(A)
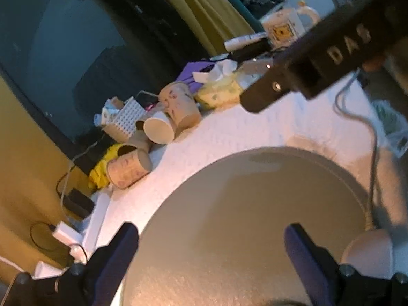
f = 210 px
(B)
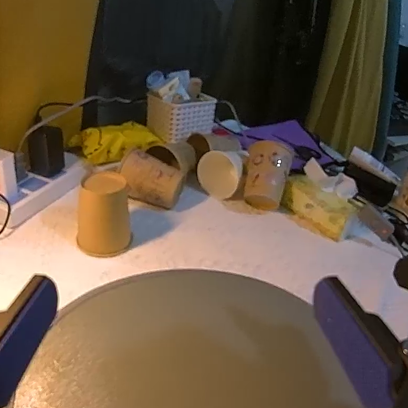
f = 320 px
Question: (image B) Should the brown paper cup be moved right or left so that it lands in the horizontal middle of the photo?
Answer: right

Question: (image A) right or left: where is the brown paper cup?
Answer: left

